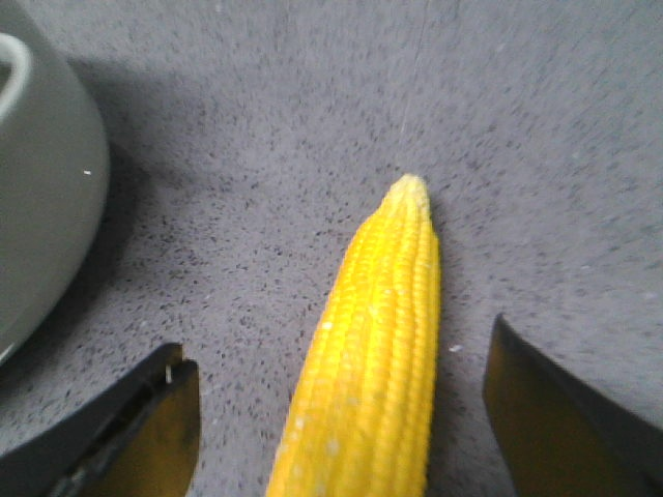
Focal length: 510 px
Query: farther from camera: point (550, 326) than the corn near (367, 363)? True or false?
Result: true
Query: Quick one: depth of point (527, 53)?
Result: approximately 12.3in
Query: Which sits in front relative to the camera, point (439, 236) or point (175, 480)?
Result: point (175, 480)
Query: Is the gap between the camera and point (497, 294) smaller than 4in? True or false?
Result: false
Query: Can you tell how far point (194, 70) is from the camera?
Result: approximately 13.6in
